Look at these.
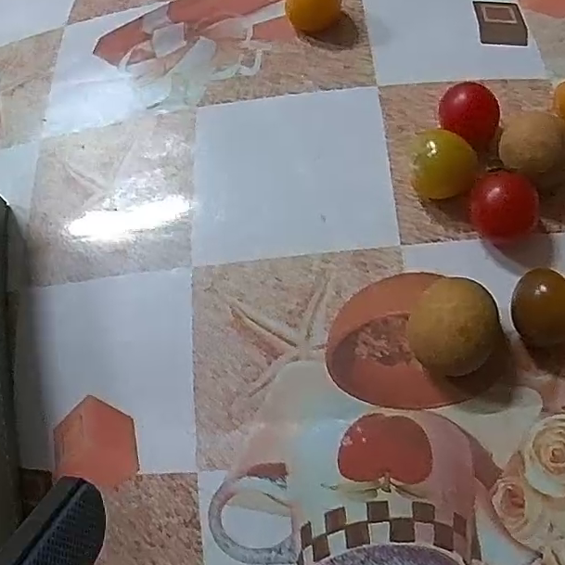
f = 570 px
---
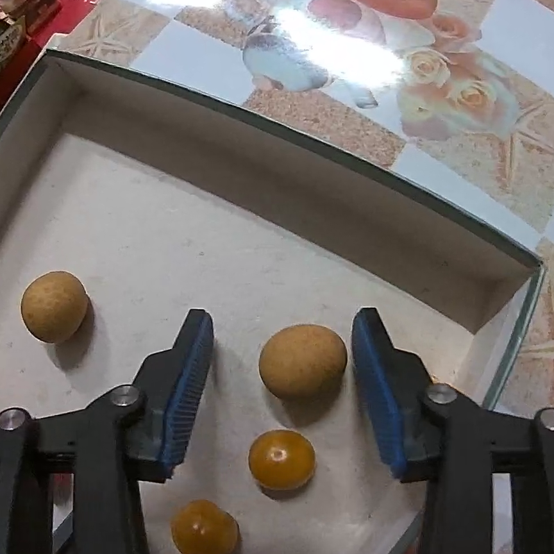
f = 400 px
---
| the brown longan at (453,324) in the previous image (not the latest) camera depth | 0.15 m |
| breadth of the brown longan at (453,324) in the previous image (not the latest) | 0.03 m |
